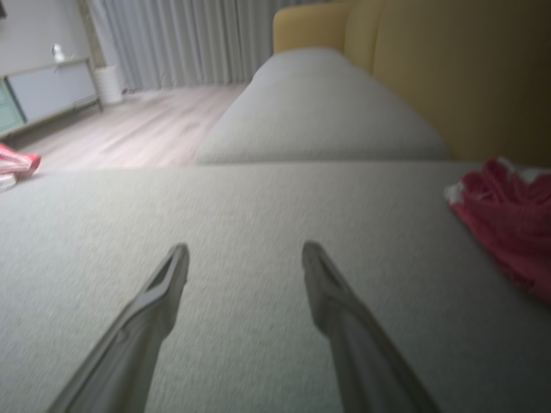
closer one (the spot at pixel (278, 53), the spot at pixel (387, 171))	The spot at pixel (387, 171).
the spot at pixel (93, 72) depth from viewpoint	268 centimeters.
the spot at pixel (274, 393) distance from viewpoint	16 centimeters.
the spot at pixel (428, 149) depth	60 centimeters.
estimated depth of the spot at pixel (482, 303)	21 centimeters.
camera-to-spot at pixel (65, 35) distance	269 centimeters.
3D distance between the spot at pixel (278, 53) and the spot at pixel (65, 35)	217 centimeters.
